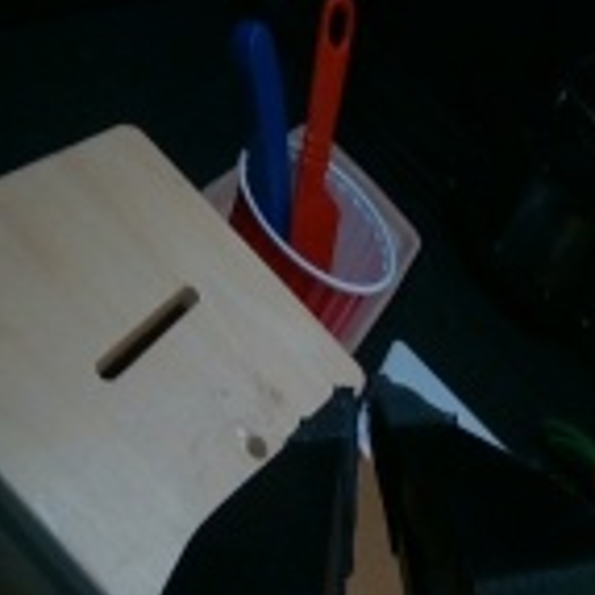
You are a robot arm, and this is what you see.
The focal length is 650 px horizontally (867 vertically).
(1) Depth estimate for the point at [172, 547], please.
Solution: 7.9 in
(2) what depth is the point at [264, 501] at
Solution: 3.7 in
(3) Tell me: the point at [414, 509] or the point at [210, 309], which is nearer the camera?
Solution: the point at [414, 509]
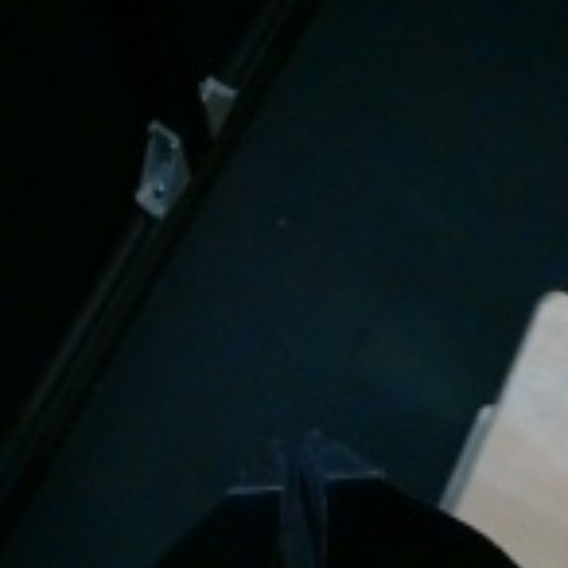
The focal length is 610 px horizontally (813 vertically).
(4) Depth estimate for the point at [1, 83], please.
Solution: 10.5 in
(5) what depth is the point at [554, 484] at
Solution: 8.1 in
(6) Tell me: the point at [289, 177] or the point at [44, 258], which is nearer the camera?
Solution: the point at [44, 258]
